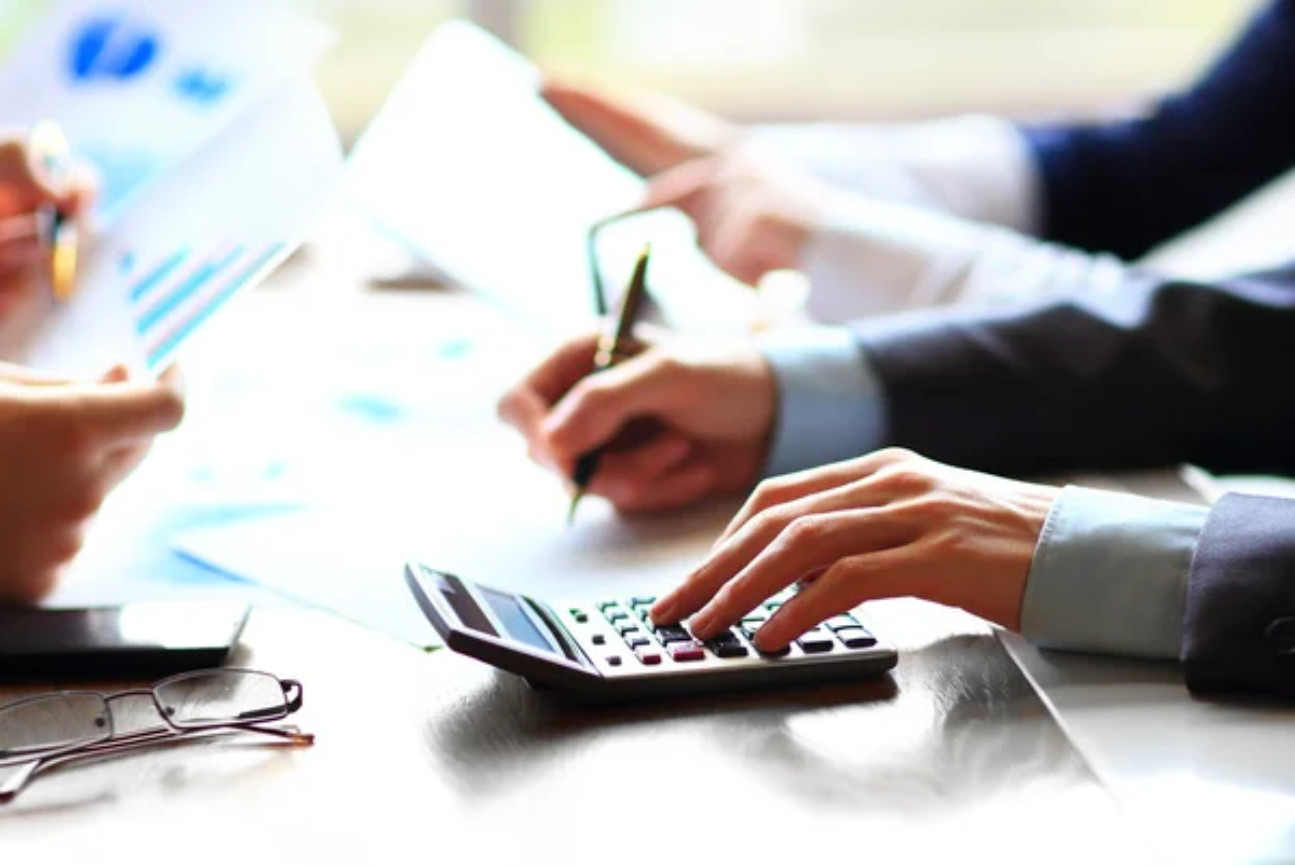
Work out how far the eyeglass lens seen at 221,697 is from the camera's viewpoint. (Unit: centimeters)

87.0 cm.

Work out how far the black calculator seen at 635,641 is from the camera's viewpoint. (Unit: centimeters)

87.9 cm.

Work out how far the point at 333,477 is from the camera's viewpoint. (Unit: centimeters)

110.5 cm.

